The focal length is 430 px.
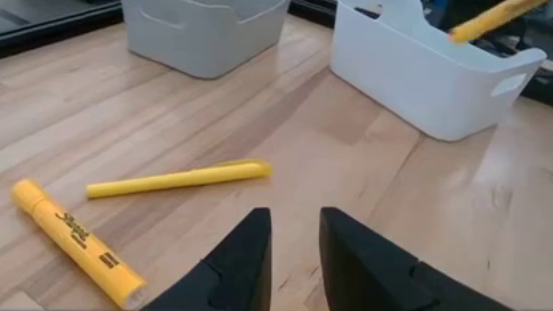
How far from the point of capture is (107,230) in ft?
0.895

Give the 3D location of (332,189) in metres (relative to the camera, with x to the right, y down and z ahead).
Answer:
(0.045, 0.027, 0.346)

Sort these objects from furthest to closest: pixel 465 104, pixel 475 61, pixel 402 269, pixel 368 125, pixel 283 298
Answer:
pixel 475 61 → pixel 368 125 → pixel 465 104 → pixel 283 298 → pixel 402 269

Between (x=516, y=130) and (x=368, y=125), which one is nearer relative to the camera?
(x=368, y=125)

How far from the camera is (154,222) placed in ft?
0.936

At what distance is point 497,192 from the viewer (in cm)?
38.1

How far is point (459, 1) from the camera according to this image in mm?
549

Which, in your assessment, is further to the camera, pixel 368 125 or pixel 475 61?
pixel 475 61

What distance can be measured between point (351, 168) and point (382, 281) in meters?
0.310

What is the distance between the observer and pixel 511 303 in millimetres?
282

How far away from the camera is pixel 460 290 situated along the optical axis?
0.217 ft

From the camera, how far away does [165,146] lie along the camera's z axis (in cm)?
35.4

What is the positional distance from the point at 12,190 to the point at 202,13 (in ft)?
0.765

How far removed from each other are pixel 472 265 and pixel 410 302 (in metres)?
0.275

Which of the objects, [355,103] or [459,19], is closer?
[355,103]

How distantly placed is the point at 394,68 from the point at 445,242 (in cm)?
19.7

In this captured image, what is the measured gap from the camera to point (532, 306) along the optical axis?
28.3 centimetres

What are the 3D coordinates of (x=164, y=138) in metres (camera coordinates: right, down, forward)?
(-0.096, -0.014, 0.364)

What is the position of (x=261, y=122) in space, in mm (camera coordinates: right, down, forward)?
(-15, -31, 409)

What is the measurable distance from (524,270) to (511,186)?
0.337ft

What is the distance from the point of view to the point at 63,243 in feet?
0.803

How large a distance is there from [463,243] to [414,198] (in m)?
0.052

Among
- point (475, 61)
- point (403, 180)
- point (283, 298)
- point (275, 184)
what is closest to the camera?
point (283, 298)
